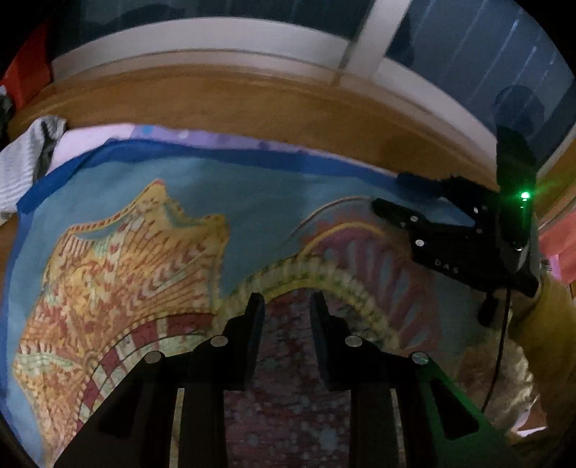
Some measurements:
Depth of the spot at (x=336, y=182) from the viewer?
21.8 cm

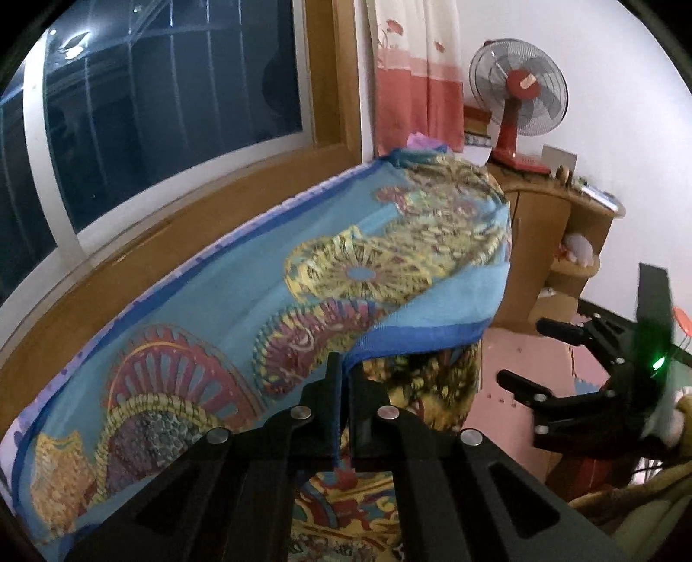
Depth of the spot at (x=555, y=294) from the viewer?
114.7 cm

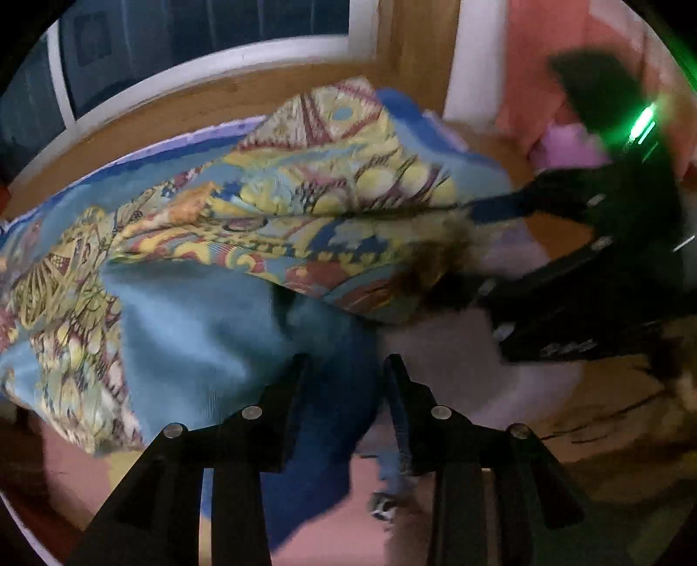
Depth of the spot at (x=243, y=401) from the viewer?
10.4 cm

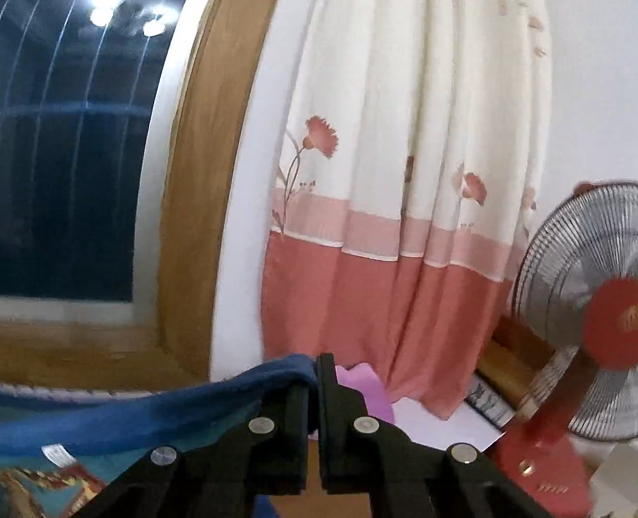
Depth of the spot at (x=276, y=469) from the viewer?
6.7 cm

